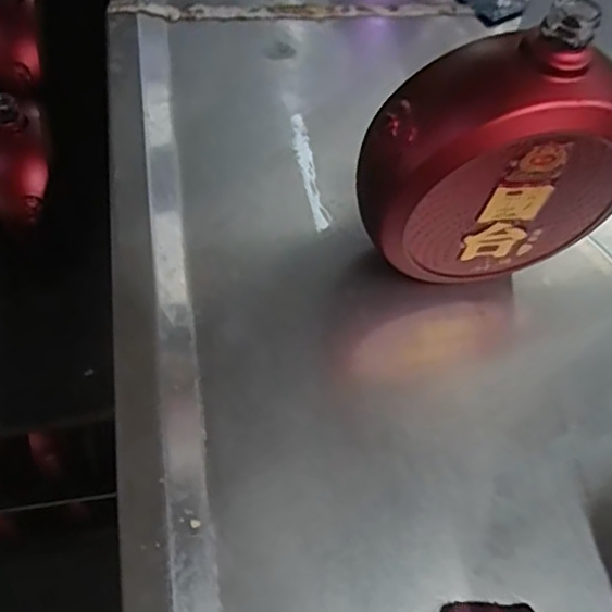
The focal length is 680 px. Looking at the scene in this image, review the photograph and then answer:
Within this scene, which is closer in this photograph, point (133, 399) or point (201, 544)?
point (201, 544)

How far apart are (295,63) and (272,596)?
390 millimetres

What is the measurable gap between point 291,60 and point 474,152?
24.3 cm

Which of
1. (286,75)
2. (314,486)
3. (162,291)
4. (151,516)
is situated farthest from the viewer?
(286,75)

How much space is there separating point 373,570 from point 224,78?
362 mm

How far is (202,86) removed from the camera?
1.648 ft

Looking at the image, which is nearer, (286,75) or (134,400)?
(134,400)

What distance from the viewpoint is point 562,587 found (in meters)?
0.326

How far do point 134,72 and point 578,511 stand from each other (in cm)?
38.8

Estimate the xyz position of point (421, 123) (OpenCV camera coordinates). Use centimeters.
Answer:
(5.4, -8.7, 33.6)

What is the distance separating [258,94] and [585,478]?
0.353 metres

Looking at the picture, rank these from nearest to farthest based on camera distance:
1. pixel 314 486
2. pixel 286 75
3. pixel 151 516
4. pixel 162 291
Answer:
pixel 151 516, pixel 314 486, pixel 162 291, pixel 286 75

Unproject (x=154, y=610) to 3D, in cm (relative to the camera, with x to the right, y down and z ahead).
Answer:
(-6.7, 13.5, 28.7)

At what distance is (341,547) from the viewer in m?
0.322

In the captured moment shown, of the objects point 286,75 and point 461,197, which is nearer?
point 461,197

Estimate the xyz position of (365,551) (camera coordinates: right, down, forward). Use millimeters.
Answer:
(29, 119, 323)

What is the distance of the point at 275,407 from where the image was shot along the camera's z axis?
0.361 m

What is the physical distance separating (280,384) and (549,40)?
206 mm

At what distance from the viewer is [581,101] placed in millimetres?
323

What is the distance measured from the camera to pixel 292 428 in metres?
0.356

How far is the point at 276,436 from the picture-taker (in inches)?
13.82

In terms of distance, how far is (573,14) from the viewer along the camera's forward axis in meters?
0.308
